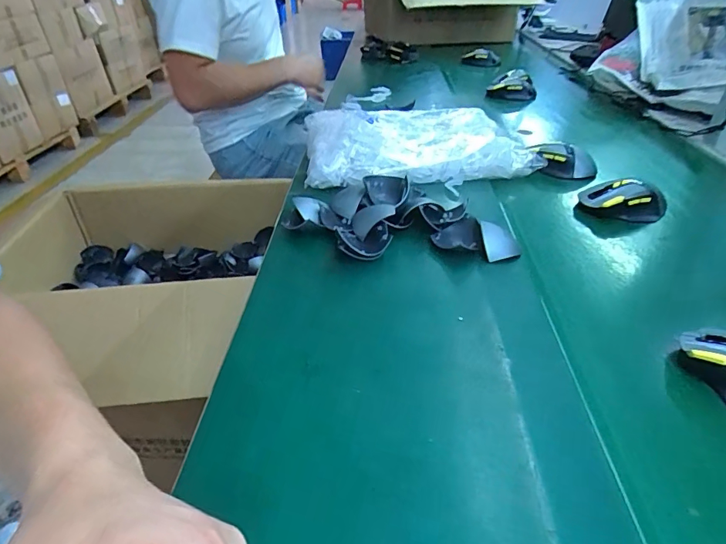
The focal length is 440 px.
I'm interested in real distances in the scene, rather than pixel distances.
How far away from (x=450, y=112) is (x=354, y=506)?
27.43 inches

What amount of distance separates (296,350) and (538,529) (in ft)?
0.756

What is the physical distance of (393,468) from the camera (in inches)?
12.29

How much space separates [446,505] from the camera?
289mm

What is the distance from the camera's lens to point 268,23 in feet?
4.322

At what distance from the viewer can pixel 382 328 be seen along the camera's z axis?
42.5 cm

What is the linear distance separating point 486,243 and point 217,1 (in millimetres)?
932

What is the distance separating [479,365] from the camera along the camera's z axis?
38.1cm

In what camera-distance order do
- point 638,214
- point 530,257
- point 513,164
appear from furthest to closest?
point 513,164 → point 638,214 → point 530,257

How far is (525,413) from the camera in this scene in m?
0.339

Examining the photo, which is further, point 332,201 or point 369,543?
point 332,201

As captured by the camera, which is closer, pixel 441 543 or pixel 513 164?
pixel 441 543

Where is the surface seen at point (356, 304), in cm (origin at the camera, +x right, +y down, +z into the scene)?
(-0.7, 3.4, 45.4)

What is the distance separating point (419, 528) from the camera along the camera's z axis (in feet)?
0.912

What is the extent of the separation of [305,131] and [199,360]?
2.173ft

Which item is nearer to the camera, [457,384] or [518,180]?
[457,384]

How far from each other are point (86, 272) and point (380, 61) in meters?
1.099

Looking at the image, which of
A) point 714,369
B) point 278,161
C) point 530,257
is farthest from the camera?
point 278,161

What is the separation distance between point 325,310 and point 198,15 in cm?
98.5

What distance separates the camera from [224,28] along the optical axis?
3.728ft

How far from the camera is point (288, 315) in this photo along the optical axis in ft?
1.470

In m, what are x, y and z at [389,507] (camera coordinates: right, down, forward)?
(0.017, 0.154, 0.289)

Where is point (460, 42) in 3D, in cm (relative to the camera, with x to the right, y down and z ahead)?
(34.9, -82.5, 159.2)
